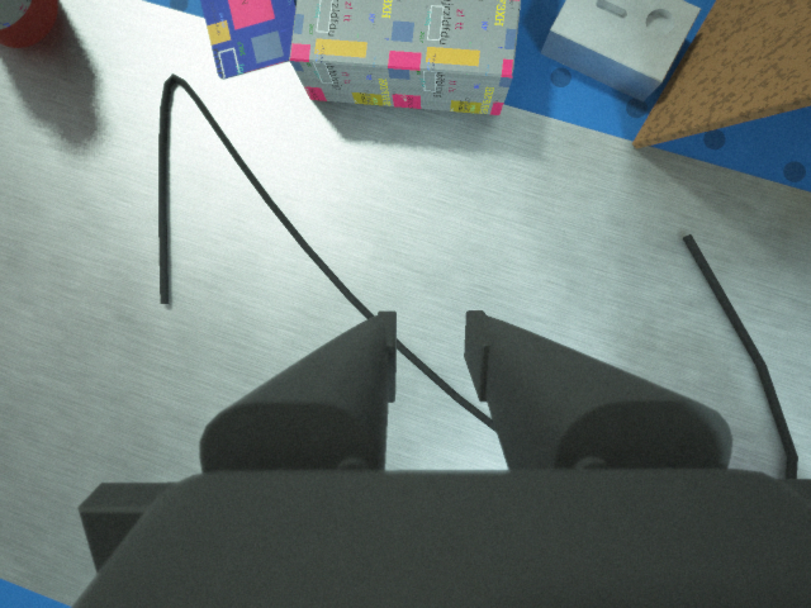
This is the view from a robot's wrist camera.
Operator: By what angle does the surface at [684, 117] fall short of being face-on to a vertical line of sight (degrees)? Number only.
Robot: 67
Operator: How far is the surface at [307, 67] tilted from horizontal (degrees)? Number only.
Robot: 89
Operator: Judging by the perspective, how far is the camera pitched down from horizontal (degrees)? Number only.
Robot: 86
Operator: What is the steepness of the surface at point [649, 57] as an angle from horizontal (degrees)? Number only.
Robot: 0
